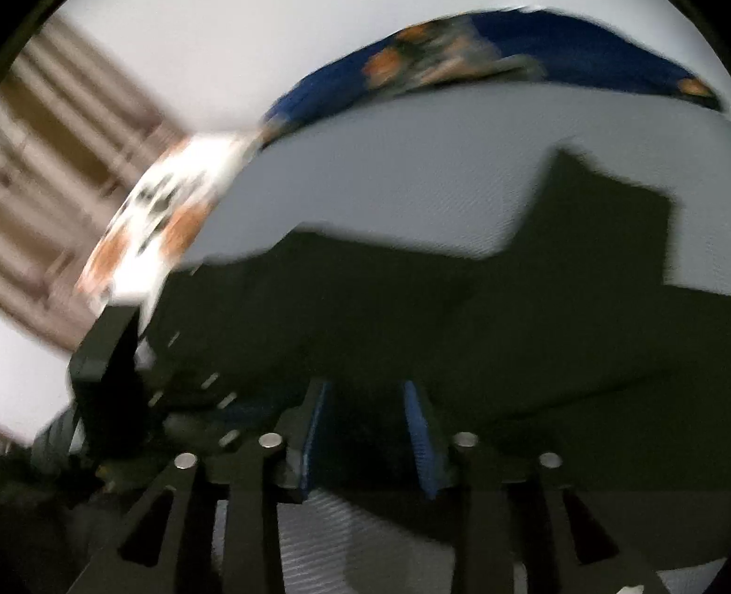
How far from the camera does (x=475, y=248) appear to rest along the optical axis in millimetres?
224

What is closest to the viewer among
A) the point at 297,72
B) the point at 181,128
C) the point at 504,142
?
the point at 504,142

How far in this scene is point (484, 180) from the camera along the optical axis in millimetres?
253

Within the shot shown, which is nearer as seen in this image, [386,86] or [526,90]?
[526,90]

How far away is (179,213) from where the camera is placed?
0.60 metres

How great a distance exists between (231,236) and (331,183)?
222mm

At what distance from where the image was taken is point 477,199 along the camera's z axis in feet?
0.81

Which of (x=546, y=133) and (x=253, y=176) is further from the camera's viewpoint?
(x=253, y=176)

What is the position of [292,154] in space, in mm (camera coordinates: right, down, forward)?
(-147, -289, 525)

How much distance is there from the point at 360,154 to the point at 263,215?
187 millimetres

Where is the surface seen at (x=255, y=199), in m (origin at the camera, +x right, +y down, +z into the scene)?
(-0.208, -0.187, 0.503)

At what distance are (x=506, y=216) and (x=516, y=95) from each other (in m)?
0.25

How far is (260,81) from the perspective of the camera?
0.58 m

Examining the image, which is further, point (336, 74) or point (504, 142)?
point (336, 74)

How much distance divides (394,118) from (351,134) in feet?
0.26

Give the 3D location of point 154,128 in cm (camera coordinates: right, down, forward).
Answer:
(-78.4, -64.5, 72.3)

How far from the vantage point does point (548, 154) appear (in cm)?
22.7

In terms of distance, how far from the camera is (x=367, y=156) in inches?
14.77

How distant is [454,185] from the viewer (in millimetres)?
269

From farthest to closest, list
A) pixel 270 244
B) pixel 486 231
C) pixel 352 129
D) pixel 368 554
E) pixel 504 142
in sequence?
pixel 352 129 > pixel 270 244 > pixel 504 142 > pixel 486 231 > pixel 368 554

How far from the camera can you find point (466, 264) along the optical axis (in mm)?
220

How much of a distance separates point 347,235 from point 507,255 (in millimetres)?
172

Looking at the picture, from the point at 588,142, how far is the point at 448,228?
198 millimetres
